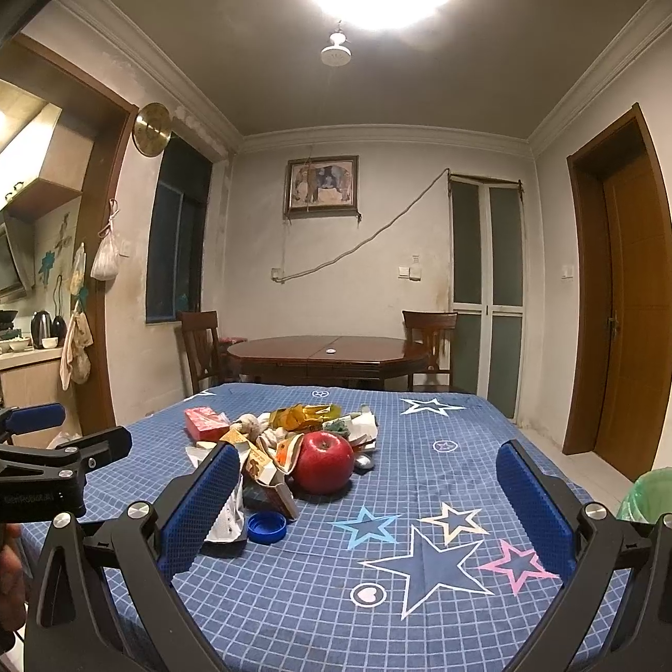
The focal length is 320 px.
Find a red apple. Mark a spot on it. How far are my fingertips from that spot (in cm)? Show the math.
Where the fingertips would meet: pixel (368, 438), depth ≈ 12.9 cm
Red apple: pixel (323, 469), depth ≈ 32.1 cm
Ahead = object depth − fingertip depth = 32.1 − 12.9 = 19.2 cm
Right of the fingertips ≈ -4.6 cm
Down from the fingertips ≈ 9.0 cm
Straight-line distance = √(ahead² + right² + down²) = √(19.2² + (-4.6)² + 9.0²) = 21.7 cm
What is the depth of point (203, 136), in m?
1.812
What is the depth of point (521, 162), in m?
2.312
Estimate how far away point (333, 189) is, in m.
2.382
